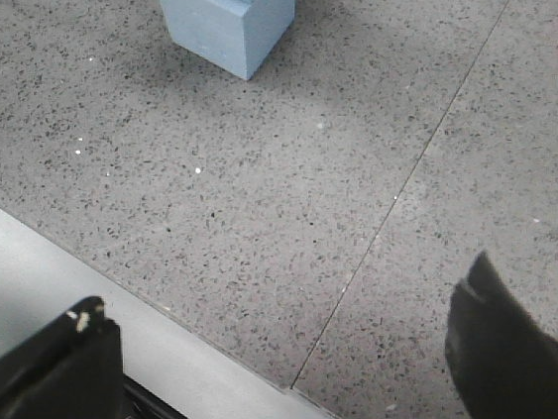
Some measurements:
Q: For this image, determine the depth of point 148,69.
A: 312 mm
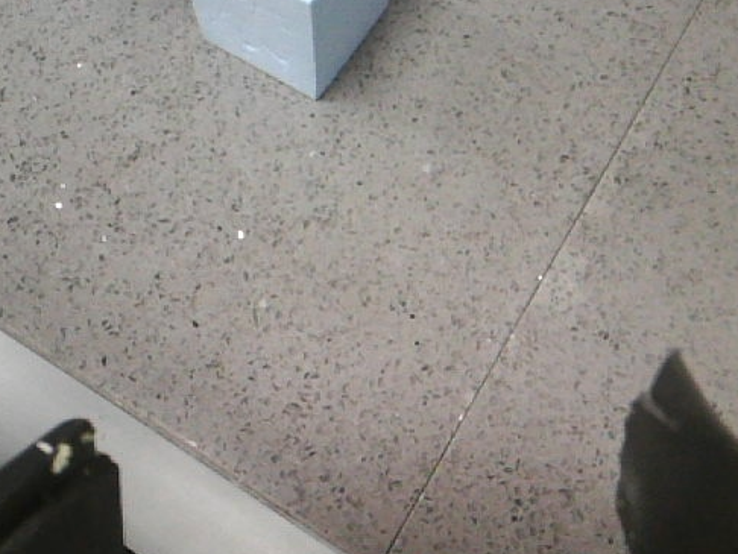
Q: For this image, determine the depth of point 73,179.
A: 298 mm
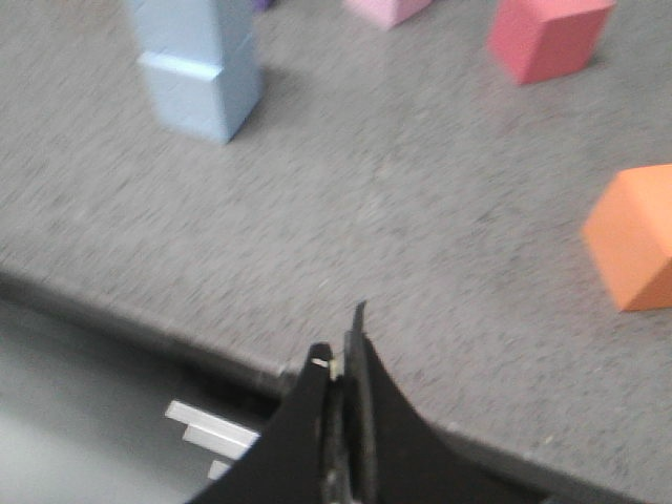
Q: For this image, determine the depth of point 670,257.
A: 268 mm
